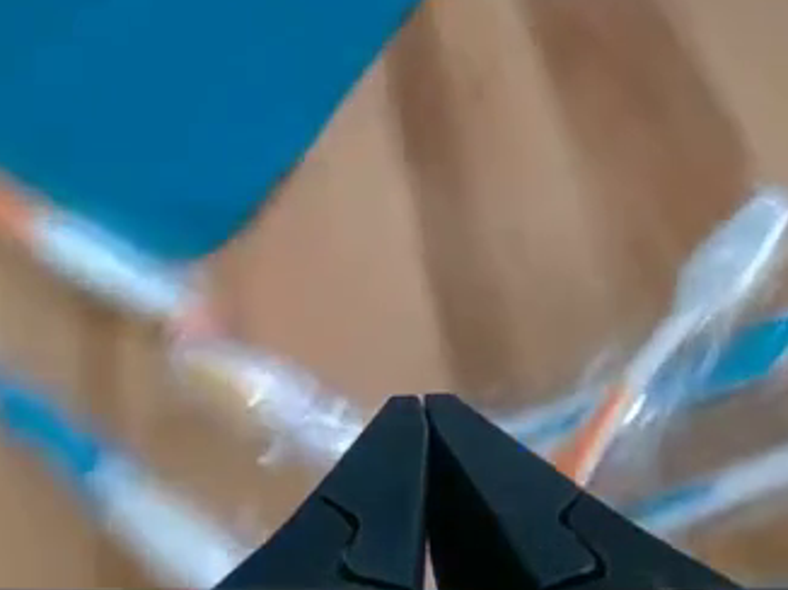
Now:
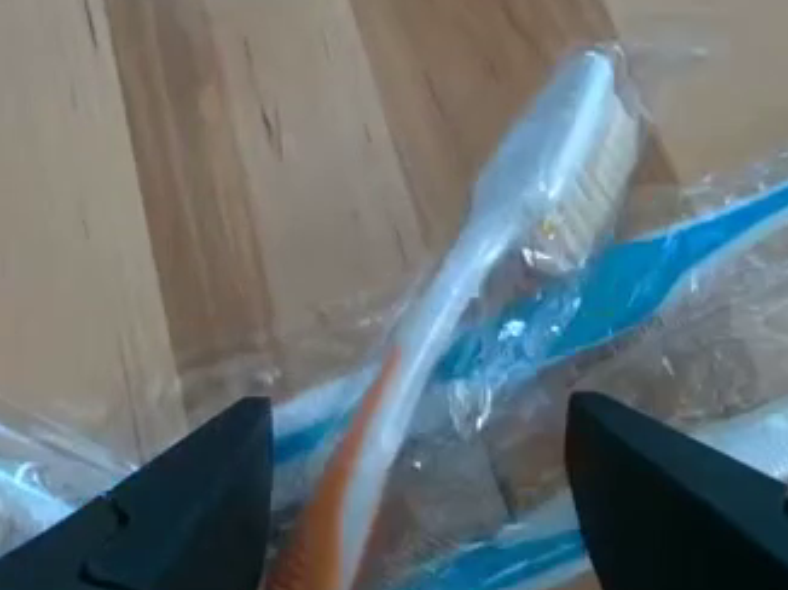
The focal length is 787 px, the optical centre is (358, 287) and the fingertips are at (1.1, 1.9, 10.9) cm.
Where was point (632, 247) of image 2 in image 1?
[757, 326]
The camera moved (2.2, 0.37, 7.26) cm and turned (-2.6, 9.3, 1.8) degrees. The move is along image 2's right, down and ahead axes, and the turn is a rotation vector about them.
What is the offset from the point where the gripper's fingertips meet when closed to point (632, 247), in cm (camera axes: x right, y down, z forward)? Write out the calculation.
Same point in image 1: (757, 326)
Lens distortion: small
Corrected for the turn = (757, 326) rotated by (2.6, -9.3, -1.8) degrees = (608, 279)
Parallax in y = 279 - 247 = 32 px
Pixels from centre = 279 - 287 = -8 px
Depth = (focal length * move down - pixels from centre * move ahead) / parallax = (787 * 0.37 - (-8) * 7.26) / 32 = (291.19 - (-58.08)) / 32 = 349.27 / 32 = 10.9 cm
Right of the camera = (x - centre x) * depth / focal length = (632 - 358) * 10.9 / 787 = 3.8 cm
Down from the camera = (y - centre y) * depth / focal length = (247 - 287) * 10.9 / 787 = -0.6 cm
Offset = (right, down, depth) - fingertips = (3.8, -0.6, 10.9) - (1.1, 1.9, 10.9) = (2.7, -2.5, 0.0) cm
Between the fingers? no
